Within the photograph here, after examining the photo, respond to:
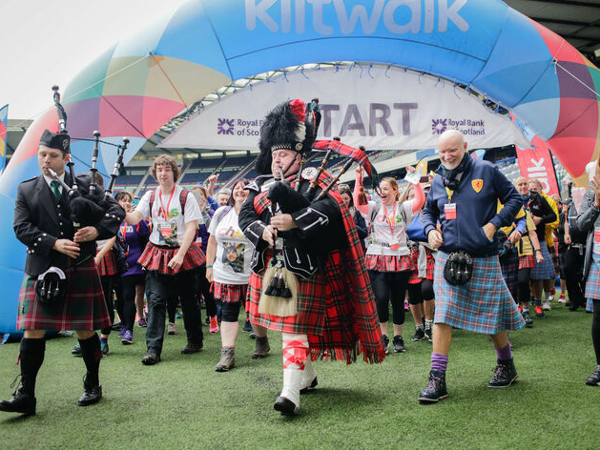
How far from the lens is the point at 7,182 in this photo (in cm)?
527

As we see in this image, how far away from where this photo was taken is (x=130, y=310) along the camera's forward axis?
5.24m

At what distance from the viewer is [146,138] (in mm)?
5873

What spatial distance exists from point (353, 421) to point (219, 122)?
16.8 feet

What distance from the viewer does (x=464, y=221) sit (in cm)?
311

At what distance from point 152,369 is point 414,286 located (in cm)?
266

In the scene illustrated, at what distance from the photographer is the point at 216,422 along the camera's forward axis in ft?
8.70

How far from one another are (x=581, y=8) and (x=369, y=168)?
12605 millimetres

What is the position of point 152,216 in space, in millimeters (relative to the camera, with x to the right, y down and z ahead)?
(-1383, -76, 4556)

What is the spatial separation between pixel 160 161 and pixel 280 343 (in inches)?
86.5

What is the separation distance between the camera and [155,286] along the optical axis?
448 centimetres

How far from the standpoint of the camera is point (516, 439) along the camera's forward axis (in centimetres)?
229

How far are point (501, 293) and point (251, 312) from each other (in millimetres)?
1600

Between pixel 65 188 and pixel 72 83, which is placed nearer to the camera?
pixel 65 188

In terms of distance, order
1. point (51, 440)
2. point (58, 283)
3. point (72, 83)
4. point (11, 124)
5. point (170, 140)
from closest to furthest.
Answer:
point (51, 440), point (58, 283), point (72, 83), point (170, 140), point (11, 124)

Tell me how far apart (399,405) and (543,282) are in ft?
17.0

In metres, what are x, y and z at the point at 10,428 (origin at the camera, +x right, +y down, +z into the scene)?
(-1.58, 1.11, 2.66)

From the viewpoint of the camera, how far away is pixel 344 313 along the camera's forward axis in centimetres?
310

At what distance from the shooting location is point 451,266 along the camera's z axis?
10.1 feet

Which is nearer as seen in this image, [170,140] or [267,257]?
[267,257]

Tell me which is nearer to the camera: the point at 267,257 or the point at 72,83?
the point at 267,257

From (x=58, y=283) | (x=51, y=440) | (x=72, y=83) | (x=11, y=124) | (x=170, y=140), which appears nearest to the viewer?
(x=51, y=440)

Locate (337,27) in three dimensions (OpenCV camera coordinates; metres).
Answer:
(0.48, -2.55, 6.27)
